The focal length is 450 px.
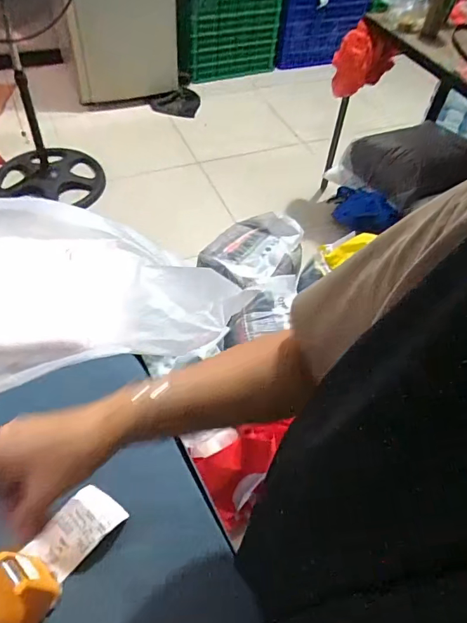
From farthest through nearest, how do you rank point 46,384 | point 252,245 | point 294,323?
point 252,245 > point 46,384 > point 294,323

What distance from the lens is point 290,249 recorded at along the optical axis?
4.711ft

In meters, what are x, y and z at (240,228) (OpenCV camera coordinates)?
(0.022, -0.275, 1.486)

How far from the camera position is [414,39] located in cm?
150.0

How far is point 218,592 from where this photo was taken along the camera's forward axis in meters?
0.483

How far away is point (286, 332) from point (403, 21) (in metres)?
1.545

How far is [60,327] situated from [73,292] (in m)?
0.080

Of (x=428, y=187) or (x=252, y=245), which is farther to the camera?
(x=428, y=187)

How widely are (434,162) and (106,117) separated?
5.347 feet

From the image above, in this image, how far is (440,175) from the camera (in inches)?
73.46

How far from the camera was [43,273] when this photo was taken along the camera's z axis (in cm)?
74.9

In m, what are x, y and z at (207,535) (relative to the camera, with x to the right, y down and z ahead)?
(-0.030, 0.258, 0.519)

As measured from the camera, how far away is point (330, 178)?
2046 mm

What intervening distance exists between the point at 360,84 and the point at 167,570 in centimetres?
171.7

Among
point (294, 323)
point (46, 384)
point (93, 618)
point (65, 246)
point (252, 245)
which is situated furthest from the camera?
point (252, 245)

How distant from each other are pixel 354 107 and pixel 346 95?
6.3cm

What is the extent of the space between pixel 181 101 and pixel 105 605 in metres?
2.646

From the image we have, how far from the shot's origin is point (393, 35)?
1.497 m

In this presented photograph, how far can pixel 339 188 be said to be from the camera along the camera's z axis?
2.029 m

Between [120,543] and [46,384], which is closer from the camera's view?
[120,543]

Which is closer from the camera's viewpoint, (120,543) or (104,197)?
(120,543)

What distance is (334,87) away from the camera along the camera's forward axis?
173.6cm

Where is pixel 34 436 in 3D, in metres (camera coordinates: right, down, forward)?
(-0.145, 0.091, 0.327)
